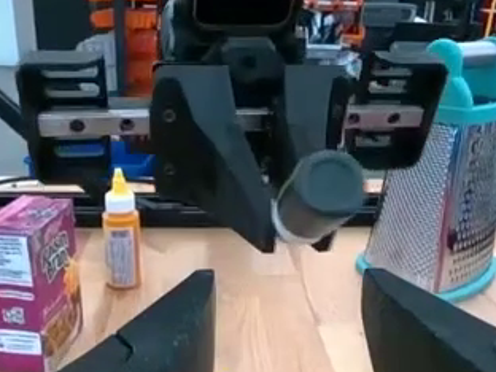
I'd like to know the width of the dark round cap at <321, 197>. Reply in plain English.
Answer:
Edge to edge, the dark round cap at <321, 197> spans 0.7 inches.
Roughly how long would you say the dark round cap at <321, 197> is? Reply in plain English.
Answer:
Based on the photo, the length of the dark round cap at <321, 197> is estimated at 1.0 inches.
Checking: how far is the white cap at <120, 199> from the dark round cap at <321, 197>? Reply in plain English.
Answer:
The distance of the white cap at <120, 199> from the dark round cap at <321, 197> is about 15.0 inches.
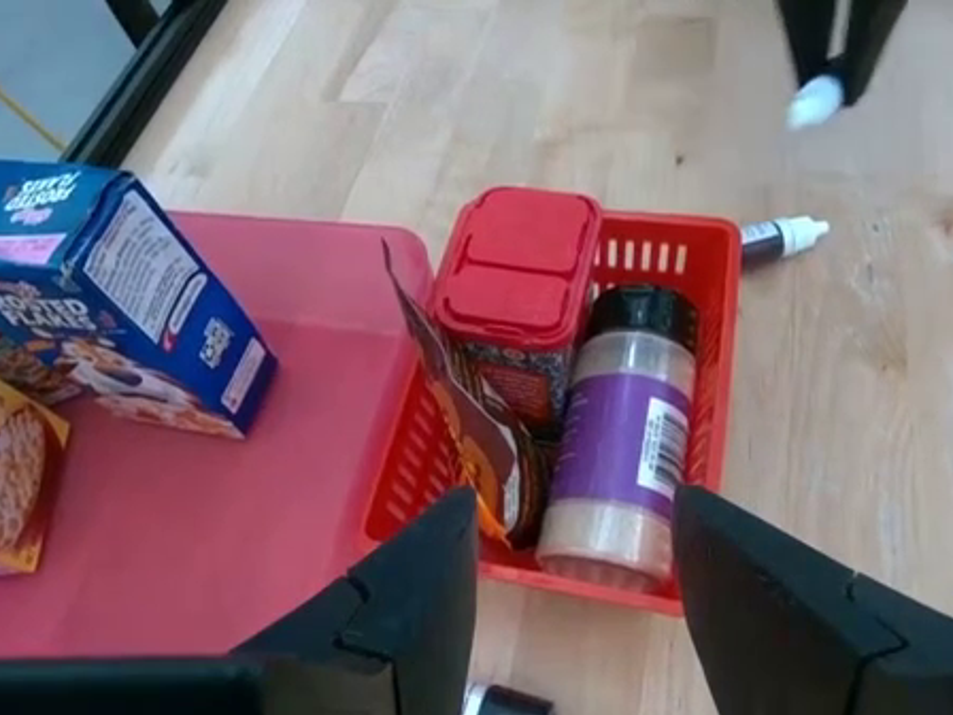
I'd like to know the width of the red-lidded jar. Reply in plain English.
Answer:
Edge to edge, the red-lidded jar spans 2.1 inches.
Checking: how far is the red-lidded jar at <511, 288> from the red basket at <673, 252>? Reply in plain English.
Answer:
The distance of the red-lidded jar at <511, 288> from the red basket at <673, 252> is about 3.3 inches.
